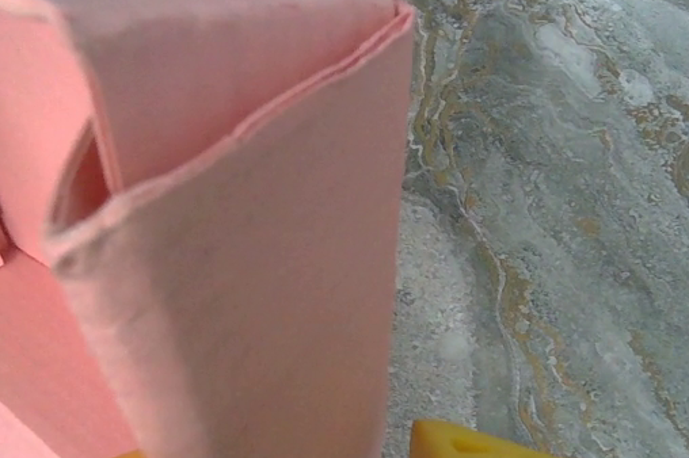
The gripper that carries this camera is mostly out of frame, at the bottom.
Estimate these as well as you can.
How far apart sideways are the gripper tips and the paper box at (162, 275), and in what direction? Left: 0.014 metres
